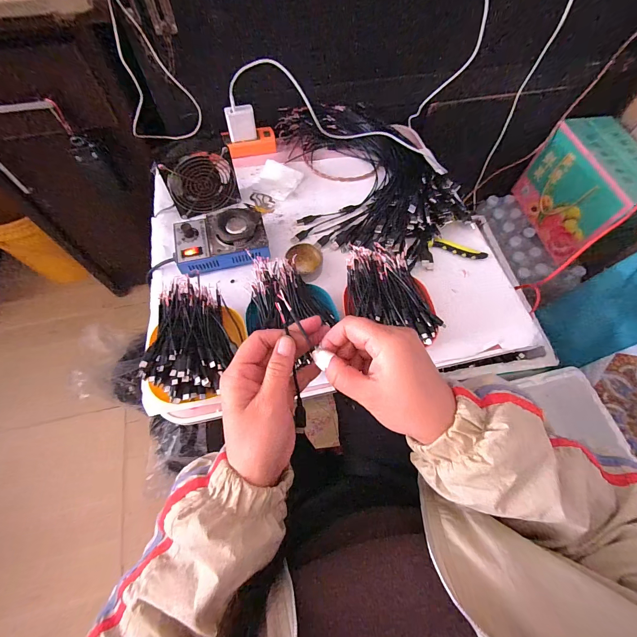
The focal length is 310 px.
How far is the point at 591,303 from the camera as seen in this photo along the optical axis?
0.74m

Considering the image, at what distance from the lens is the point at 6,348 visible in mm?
1225

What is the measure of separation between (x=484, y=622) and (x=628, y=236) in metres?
0.97

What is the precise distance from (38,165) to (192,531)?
34.99 inches

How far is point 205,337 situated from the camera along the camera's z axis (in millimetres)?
432

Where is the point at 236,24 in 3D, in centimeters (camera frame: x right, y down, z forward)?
(-14.2, -51.3, 54.5)

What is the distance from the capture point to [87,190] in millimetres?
811

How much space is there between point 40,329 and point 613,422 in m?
1.93

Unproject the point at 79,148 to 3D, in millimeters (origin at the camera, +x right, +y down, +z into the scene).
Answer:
(-473, -337, 619)

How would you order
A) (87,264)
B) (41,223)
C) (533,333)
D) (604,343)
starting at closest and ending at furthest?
1. (533,333)
2. (604,343)
3. (41,223)
4. (87,264)

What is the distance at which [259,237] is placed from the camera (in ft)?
1.73

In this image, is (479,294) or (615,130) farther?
(615,130)

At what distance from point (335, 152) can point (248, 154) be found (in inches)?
7.39

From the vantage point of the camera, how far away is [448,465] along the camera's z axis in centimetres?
23.3

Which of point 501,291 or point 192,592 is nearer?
point 192,592

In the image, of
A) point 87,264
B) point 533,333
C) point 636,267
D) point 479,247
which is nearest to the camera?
point 533,333

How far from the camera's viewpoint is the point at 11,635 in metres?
0.90

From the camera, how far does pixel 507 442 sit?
0.713ft

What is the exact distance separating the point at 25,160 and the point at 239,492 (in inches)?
34.93

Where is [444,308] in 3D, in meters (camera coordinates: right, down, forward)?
(0.209, -0.017, 0.520)

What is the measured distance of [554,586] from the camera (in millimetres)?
184

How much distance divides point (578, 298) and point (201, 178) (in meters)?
0.89

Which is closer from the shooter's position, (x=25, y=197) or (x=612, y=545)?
(x=612, y=545)
